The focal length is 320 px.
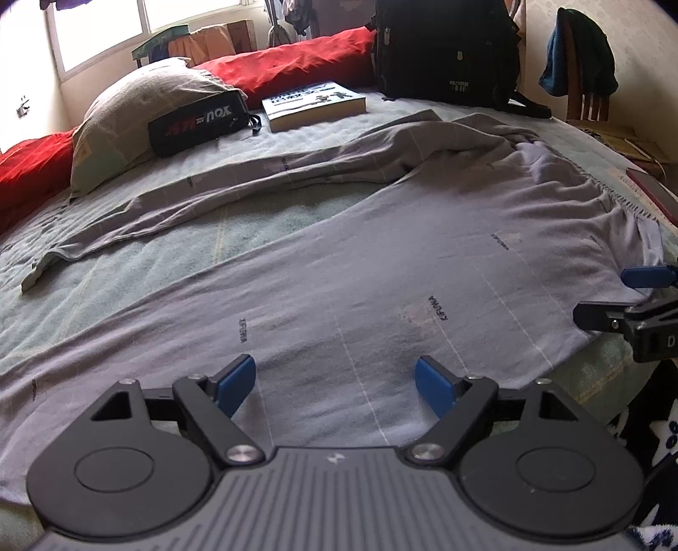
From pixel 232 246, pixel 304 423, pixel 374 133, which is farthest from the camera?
pixel 374 133

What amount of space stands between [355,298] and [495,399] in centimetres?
11.9

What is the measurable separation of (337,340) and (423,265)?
80mm

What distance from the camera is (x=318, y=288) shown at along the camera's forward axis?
0.20 meters

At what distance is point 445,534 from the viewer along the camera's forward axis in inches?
1.47

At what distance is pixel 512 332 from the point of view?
165mm

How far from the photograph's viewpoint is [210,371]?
6.53 inches

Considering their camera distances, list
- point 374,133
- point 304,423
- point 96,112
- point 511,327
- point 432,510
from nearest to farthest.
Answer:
point 432,510 → point 304,423 → point 511,327 → point 374,133 → point 96,112

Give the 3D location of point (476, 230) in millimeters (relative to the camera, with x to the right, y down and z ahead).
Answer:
(110, -44, 228)

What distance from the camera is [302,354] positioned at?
0.560 ft

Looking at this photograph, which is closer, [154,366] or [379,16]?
[154,366]

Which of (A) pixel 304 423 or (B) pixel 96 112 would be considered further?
(B) pixel 96 112

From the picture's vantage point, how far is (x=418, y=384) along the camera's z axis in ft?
0.46

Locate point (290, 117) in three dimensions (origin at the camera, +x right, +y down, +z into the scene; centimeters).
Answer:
(-8.0, -30.2, 50.5)

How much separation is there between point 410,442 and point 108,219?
40.8cm

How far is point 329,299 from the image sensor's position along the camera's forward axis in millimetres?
196

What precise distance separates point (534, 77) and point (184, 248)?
78.60 inches

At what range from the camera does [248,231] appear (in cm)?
26.9

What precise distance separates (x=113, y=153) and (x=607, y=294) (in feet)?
2.65

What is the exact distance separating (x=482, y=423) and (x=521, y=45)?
222.7cm

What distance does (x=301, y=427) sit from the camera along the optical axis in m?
0.14

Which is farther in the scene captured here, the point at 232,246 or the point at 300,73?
the point at 300,73

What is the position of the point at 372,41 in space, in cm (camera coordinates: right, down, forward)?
(10.2, -68.3, 68.5)
